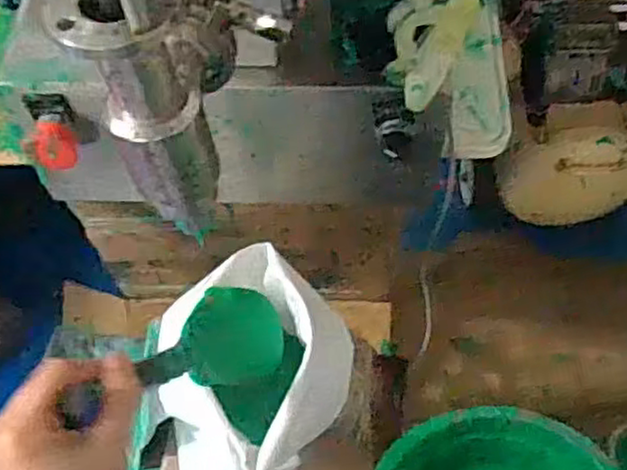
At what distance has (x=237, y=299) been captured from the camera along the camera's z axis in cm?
57.2

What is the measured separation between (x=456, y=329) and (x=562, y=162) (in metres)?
0.39

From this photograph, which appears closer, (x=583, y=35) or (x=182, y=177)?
(x=182, y=177)

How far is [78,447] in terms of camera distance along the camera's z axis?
0.35 m

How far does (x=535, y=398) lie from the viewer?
1326 millimetres

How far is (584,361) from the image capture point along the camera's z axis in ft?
4.30

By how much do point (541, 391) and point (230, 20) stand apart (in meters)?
1.17

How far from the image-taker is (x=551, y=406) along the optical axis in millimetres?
1313

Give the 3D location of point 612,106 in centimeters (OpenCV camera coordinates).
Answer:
(51.1, -21.7, 115.9)

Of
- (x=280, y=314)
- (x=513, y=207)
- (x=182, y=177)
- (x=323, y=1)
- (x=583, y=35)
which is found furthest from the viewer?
(x=513, y=207)

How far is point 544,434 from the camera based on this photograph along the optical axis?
0.49 m

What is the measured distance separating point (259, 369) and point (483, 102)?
35.2 cm

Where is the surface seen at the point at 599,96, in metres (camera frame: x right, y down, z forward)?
(0.472, -0.225, 1.121)

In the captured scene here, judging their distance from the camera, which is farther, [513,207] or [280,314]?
[513,207]

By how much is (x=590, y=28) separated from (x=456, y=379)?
2.130 feet

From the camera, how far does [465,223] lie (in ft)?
4.58

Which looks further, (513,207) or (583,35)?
(513,207)

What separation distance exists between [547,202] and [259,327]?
0.88 metres

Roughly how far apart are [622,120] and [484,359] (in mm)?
521

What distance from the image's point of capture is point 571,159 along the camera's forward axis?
1.22m

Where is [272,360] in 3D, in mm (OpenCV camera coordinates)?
(-34, 108, 578)

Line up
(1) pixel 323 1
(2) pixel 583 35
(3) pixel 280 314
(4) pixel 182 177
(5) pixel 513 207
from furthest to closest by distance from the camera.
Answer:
(5) pixel 513 207 → (2) pixel 583 35 → (3) pixel 280 314 → (1) pixel 323 1 → (4) pixel 182 177

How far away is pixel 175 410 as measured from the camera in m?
0.71
